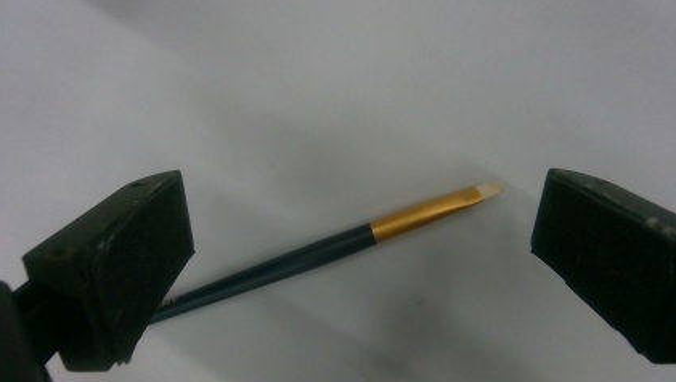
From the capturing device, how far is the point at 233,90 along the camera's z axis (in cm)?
11.3

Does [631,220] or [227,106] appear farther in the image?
[227,106]

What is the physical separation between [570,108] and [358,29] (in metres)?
0.070

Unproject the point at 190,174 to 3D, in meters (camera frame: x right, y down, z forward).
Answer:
(-0.050, -0.006, 0.117)

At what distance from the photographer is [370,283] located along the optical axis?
119 mm

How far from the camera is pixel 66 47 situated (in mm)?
114

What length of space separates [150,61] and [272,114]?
0.044 metres

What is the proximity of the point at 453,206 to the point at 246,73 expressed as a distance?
7.8 cm

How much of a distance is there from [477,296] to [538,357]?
3.0cm

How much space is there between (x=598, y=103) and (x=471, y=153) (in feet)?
0.133

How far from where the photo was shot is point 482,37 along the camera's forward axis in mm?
106

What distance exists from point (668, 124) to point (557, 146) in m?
0.033

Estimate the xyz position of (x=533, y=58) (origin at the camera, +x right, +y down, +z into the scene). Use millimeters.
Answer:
(60, -40, 106)

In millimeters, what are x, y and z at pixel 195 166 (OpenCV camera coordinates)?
(-48, -8, 117)

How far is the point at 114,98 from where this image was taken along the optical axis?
0.115 meters

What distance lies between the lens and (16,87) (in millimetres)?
117

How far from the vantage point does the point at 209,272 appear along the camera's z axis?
12.1 centimetres

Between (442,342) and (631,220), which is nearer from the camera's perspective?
(631,220)

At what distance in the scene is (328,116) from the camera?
0.112 m

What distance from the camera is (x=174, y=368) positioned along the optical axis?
0.419 feet
